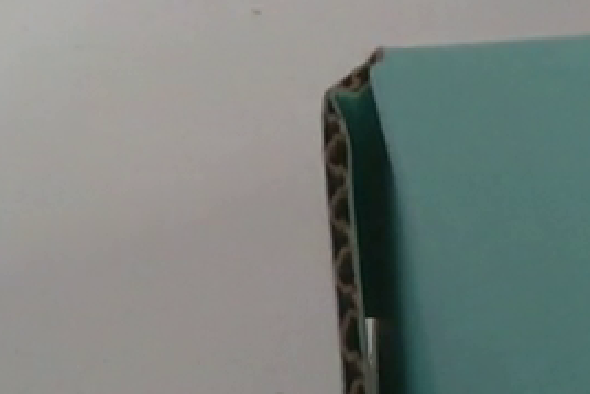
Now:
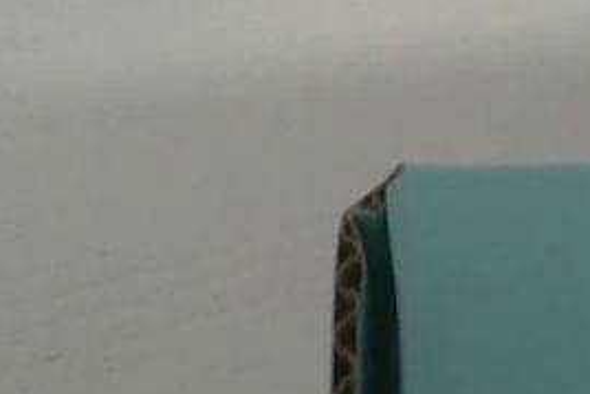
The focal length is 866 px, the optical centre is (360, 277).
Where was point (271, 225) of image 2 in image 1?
out of view
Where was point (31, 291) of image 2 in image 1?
out of view
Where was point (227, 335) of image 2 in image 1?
out of view
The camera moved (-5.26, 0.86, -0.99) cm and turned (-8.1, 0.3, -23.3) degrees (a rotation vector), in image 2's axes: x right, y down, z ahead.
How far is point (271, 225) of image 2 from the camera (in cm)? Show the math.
Same point in image 1: out of view, so can't triangulate
Depth by eye ≈ 14.9 cm
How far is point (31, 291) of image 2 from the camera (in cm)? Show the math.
Same point in image 1: out of view, so can't triangulate
Depth by eye ≈ 13.4 cm
